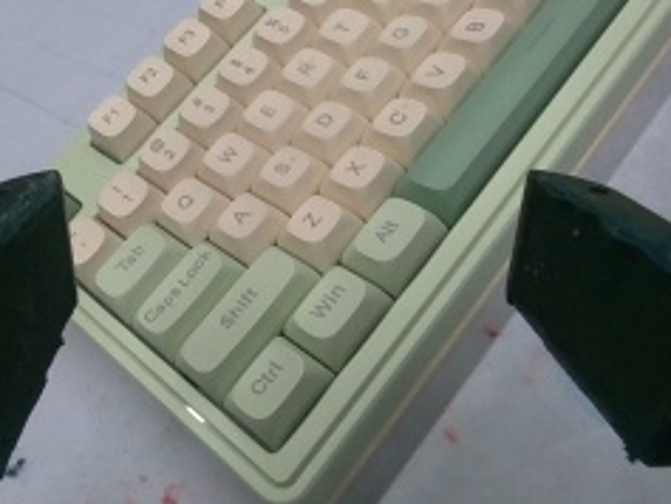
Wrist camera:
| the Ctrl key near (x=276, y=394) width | 2.2 cm |
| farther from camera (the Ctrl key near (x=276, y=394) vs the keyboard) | the keyboard |
